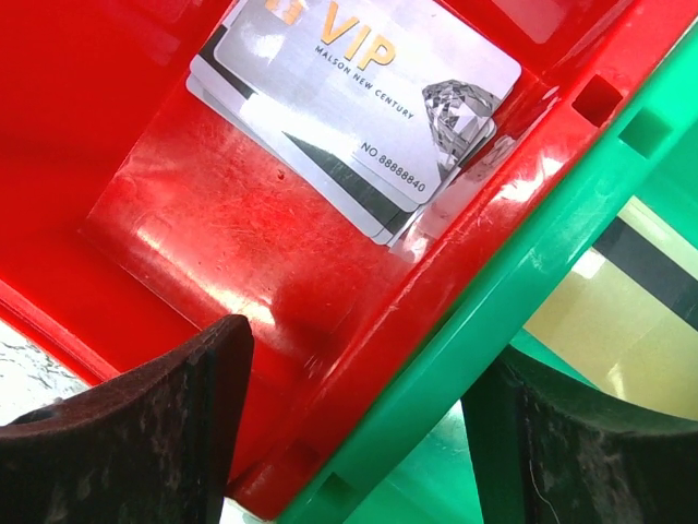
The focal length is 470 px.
Question: If you measured straight from the surface at (188, 85) to the surface at (554, 285) with a ruler, what would you get? Report lengths in cm.
Answer: It comes to 14.0cm.

Question: Tell me if the surface at (554, 285) is farther away than the surface at (13, 250). (yes/no)
Answer: no

Question: What's the z-distance of the surface at (514, 469) from the camera? Report lengths in cm.
Answer: 8.4cm.

Question: depth of the surface at (544, 368)
Report lengths in cm.
Answer: Somewhere near 9.6cm.

Question: Which of the surface at (659, 84) and the surface at (188, 85) is at the greater distance from the camera?
Answer: That would be the surface at (188, 85).

